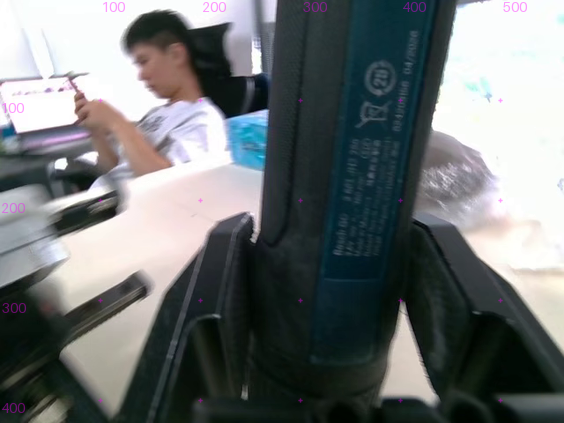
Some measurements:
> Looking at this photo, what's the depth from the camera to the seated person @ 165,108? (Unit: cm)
approx. 96.6 cm
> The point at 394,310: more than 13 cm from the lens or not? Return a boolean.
false
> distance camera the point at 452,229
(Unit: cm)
approx. 7.3 cm
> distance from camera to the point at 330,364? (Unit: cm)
approx. 7.5 cm
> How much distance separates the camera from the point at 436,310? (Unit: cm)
approx. 6.6 cm
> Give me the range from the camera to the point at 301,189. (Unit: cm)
approx. 6.6 cm
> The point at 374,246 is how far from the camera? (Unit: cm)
approx. 6.9 cm
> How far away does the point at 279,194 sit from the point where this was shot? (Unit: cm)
approx. 6.9 cm
